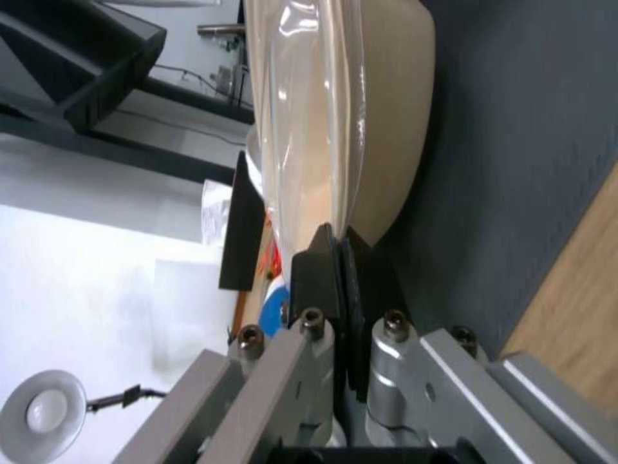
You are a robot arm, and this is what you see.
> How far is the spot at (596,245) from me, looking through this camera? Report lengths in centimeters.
9.7 cm from the camera.
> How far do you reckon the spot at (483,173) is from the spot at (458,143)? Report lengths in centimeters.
The distance is about 2.3 cm.
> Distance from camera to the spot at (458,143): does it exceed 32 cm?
nope
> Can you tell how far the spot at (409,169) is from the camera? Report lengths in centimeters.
15.5 cm from the camera.
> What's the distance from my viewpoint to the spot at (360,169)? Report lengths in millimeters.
Maybe 132 mm.
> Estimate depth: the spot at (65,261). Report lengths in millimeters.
I'd say 747 mm.
